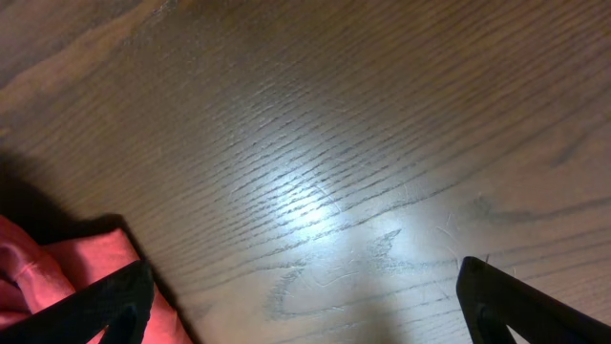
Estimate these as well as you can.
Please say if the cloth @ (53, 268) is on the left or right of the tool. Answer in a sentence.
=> Relative to my fingers, the cloth is on my left.
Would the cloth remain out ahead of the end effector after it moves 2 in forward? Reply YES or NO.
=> YES
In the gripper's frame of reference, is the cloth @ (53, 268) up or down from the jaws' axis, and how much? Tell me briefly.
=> Go 2.8 in down.
